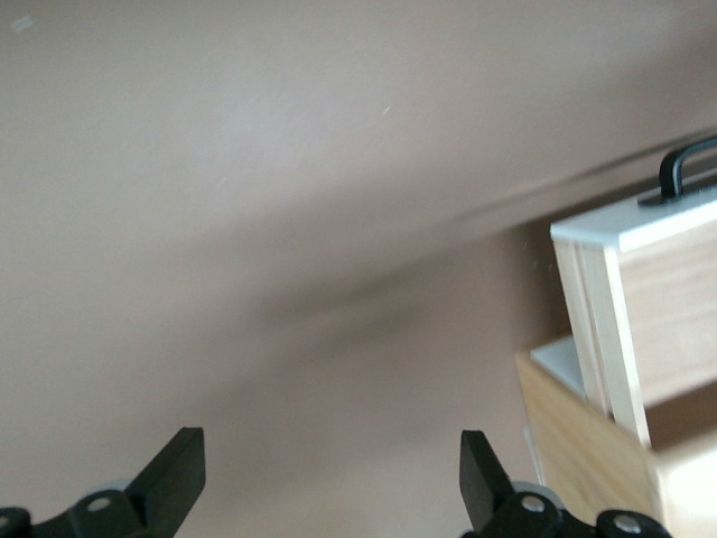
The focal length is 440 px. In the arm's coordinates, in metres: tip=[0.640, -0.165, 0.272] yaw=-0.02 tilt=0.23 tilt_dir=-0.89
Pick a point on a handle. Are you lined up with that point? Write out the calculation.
Handle: at (670, 167)
Going straight down, the gripper lands at: (308, 264)
Gap right in the picture ~ 0.309 m
Gap up in the picture ~ 0.090 m
Picture right, in the arm's axes = (cos(yaw), sin(yaw)) = (cos(-0.02), sin(-0.02)) = (1.000, -0.020)
Picture up, in the arm's axes = (-sin(yaw), cos(yaw)) = (0.020, 1.000)
Move = gap right * picture right + gap up * picture up = 0.309 * (1.000, -0.020) + 0.090 * (0.020, 1.000) = (0.311, 0.084) m
Goal = tip + move = (0.640, -0.165) + (0.311, 0.084) = (0.951, -0.081) m
Distance to move = sqrt(0.311**2 + 0.084**2) = 0.322 m
Lined up (within 0.02 m)? 0.322 >= 0.02, so no
